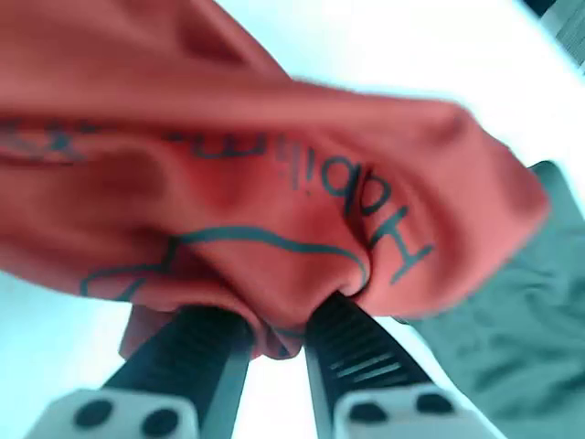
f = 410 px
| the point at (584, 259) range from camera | 288 mm |
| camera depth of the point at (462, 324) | 262 mm |
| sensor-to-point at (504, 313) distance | 273 mm |
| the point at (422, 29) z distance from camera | 318 mm |
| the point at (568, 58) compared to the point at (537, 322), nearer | the point at (537, 322) |
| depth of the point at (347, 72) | 304 mm |
